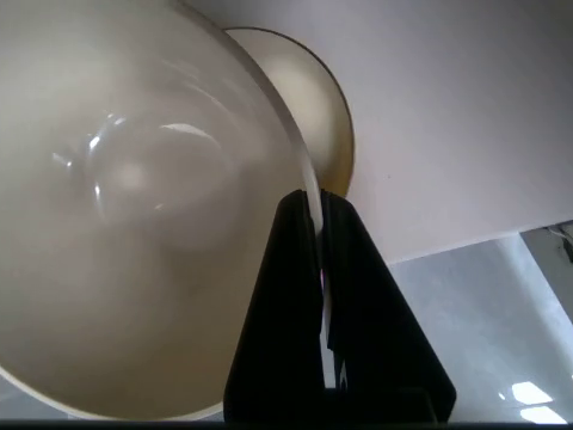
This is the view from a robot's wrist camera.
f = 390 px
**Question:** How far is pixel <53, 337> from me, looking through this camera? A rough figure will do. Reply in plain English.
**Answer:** The camera depth at pixel <53, 337> is 16cm.

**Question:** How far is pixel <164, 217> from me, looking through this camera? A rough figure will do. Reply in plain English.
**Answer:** Pixel <164, 217> appears at a camera distance of 19cm.

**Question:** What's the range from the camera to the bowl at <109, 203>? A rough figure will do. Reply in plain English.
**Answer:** Seen from the camera, the bowl at <109, 203> lies at a depth of 19cm.

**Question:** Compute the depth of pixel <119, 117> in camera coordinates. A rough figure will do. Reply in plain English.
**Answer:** Seen from the camera, pixel <119, 117> lies at a depth of 18cm.

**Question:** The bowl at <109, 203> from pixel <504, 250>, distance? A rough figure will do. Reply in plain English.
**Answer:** The bowl at <109, 203> and pixel <504, 250> are 57cm apart.

